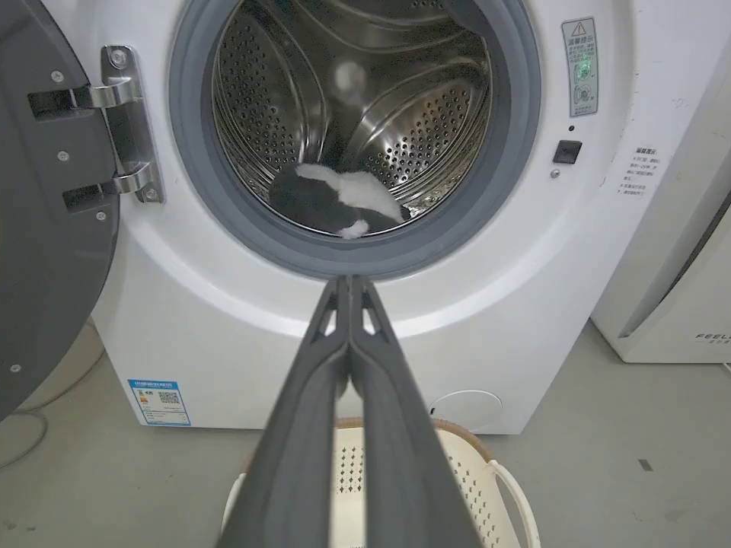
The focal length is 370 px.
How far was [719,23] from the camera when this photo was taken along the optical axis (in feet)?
0.934

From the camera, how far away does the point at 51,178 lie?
275 millimetres

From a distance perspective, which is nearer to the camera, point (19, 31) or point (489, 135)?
point (19, 31)

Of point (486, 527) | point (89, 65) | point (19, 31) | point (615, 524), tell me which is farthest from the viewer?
point (615, 524)

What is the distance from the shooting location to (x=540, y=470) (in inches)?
23.57

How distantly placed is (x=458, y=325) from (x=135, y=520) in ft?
1.655

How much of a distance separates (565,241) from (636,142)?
11.2 centimetres

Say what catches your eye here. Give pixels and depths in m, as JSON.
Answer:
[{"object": "toy", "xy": [336, 202], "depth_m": 0.540}]

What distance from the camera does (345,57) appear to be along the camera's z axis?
0.643 m

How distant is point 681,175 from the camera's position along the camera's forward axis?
65.0 cm

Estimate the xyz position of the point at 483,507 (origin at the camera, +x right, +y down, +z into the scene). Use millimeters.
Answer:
(139, 277, 447)

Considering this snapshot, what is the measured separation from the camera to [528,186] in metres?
0.385

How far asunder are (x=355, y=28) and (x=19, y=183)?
55.3cm

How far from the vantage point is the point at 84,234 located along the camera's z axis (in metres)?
0.310

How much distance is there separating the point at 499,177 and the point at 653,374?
0.699m

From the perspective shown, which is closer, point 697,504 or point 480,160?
point 480,160

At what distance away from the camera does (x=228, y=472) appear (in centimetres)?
55.6

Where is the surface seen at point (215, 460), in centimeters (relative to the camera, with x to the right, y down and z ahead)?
(-23.0, 28.6, 56.9)
